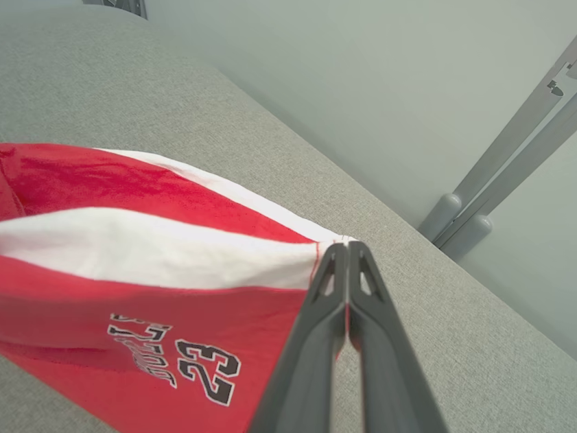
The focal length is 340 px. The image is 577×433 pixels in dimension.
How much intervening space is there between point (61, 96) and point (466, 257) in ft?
2.198

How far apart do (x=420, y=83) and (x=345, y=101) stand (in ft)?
0.522

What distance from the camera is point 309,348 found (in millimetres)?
68

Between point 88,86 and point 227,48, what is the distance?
1.622ft

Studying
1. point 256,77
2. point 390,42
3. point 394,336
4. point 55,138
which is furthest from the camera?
point 256,77

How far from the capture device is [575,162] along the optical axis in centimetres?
41.5

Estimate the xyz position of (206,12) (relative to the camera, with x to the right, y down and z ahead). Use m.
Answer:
(-0.183, -0.465, 0.804)

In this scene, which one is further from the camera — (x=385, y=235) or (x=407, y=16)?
(x=407, y=16)

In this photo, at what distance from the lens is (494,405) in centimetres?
25.8

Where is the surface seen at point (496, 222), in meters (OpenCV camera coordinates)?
(0.361, 0.011, 0.546)

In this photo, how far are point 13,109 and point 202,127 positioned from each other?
178mm

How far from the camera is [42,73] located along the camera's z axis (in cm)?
40.0

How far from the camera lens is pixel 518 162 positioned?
470mm

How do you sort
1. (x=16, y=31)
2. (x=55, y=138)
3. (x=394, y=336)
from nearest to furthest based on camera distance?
(x=394, y=336) < (x=55, y=138) < (x=16, y=31)

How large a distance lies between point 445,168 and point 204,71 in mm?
409

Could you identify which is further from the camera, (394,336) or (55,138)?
(55,138)

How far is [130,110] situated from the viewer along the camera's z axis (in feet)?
1.254

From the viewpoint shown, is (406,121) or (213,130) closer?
(213,130)

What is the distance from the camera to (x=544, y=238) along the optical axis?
0.496 m

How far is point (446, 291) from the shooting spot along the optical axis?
0.324m

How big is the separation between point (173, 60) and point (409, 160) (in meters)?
0.411

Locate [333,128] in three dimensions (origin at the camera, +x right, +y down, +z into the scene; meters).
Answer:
(0.094, -0.183, 0.707)

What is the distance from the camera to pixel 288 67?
27.90 inches
